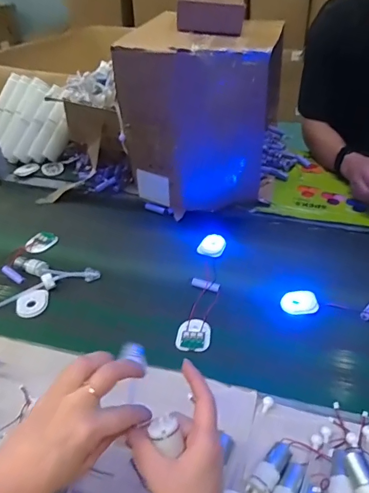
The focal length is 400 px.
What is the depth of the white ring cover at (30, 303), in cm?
68.1
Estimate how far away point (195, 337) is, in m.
0.61
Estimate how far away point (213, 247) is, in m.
0.78
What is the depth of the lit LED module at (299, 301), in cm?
66.6
